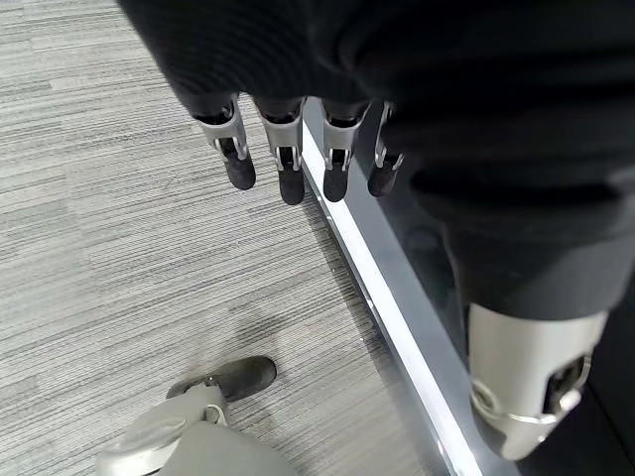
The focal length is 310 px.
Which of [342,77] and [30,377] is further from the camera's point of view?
[30,377]

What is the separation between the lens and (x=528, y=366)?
0.066m

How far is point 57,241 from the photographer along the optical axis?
52.0cm

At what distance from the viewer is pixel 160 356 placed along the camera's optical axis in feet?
1.684

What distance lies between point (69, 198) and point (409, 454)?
2.444 ft

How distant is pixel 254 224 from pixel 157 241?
0.173 meters

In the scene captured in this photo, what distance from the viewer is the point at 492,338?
0.068m

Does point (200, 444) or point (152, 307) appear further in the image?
point (152, 307)

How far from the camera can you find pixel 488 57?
0.043 m

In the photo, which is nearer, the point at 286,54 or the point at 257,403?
the point at 286,54

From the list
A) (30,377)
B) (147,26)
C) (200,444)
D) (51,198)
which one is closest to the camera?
(147,26)

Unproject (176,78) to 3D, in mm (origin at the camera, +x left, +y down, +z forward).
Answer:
(34, -41, 72)

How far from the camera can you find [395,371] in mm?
586

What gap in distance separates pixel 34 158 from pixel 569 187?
0.753 metres

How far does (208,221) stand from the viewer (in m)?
0.587

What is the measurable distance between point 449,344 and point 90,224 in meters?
0.623

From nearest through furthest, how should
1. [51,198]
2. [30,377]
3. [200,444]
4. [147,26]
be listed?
[147,26] < [200,444] < [30,377] < [51,198]

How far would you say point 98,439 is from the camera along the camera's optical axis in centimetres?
47.0

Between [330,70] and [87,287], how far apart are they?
0.603 meters

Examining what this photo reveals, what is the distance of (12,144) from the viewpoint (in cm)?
53.9

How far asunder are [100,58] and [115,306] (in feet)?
1.641

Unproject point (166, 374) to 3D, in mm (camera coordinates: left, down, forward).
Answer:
(258, 194, 509)

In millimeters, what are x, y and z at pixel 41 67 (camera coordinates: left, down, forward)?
(539, -358, 584)
